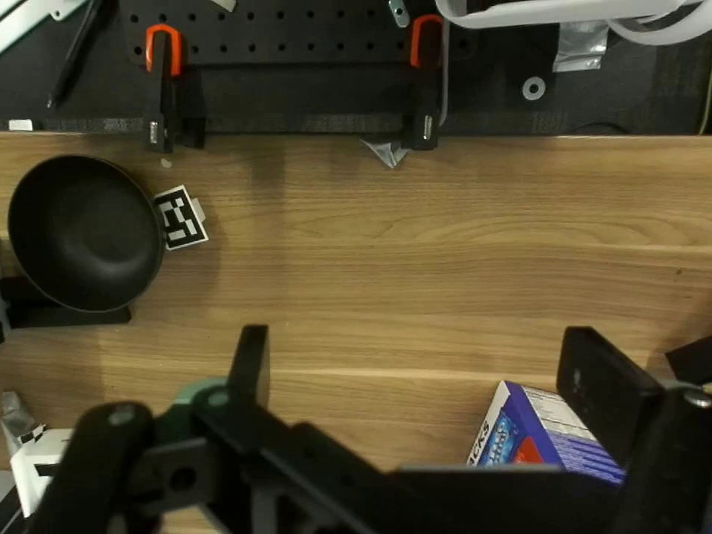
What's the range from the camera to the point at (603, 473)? From where the picture was taken, the point at (603, 473) is about 0.537 m away.
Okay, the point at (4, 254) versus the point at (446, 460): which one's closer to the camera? Depth-wise, of the point at (4, 254) and the point at (446, 460), the nearer is the point at (4, 254).
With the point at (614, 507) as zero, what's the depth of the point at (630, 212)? The depth offset of the point at (630, 212) relative to the point at (614, 507) is 0.548 m.
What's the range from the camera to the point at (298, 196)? The point at (298, 196) appears at a camera distance of 0.615 m.
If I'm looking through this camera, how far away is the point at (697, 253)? The z-distance from the camera to the point at (697, 253) is 0.644 m.
